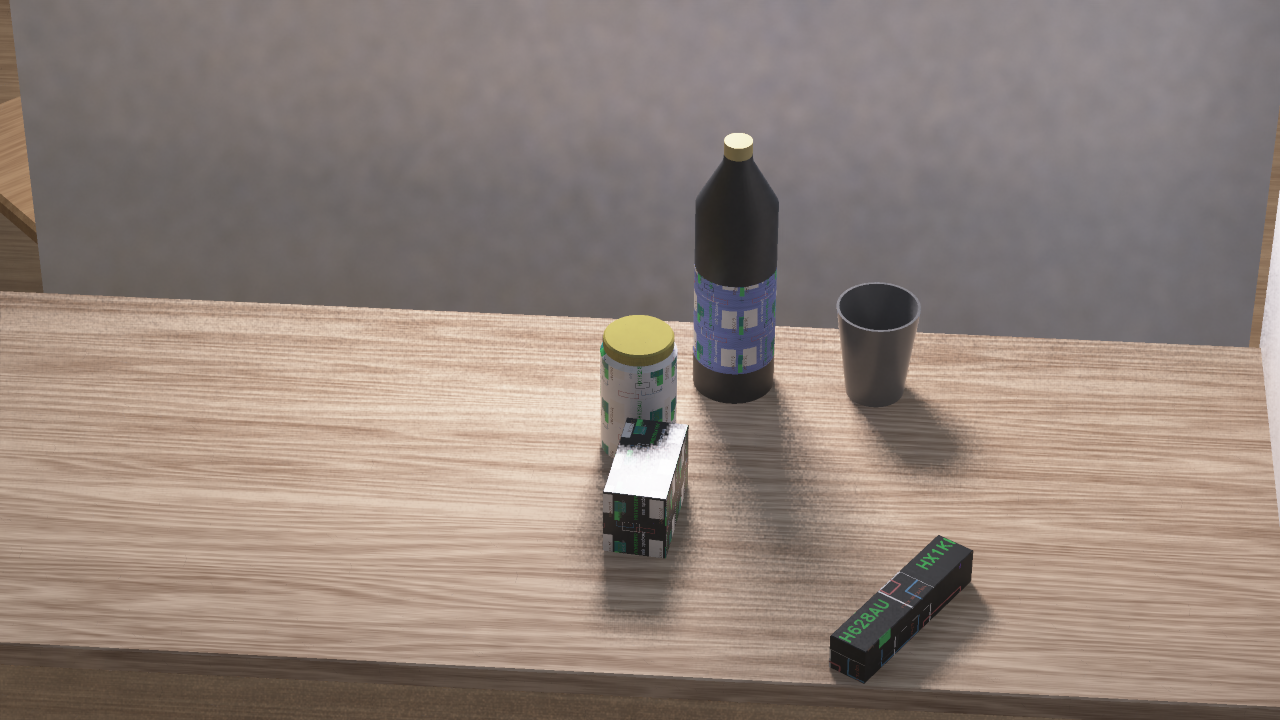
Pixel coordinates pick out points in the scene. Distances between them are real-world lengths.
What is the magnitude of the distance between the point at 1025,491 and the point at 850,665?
1.158 ft

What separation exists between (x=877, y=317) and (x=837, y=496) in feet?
0.780

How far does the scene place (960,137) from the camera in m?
4.187

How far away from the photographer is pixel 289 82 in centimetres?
420.8

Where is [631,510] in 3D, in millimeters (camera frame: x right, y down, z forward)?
(-9, 153, 3709)

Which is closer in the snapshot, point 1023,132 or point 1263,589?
point 1263,589

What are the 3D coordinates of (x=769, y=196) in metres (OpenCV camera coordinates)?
(0.136, -0.171, 3.825)

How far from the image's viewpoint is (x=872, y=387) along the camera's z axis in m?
3.924

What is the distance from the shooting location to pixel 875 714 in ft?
14.926

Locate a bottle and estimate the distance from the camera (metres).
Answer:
(735, 279), 3.849 metres

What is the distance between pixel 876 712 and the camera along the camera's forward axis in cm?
455.2

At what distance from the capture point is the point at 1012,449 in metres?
3.886

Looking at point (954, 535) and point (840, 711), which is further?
point (840, 711)

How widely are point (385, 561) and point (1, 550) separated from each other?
1.296 feet

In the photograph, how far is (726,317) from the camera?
3.880m

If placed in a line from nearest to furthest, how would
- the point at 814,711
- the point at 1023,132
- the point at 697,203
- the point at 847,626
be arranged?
the point at 847,626 < the point at 697,203 < the point at 1023,132 < the point at 814,711

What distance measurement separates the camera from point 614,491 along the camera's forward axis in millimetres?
3702

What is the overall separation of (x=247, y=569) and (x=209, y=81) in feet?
2.402
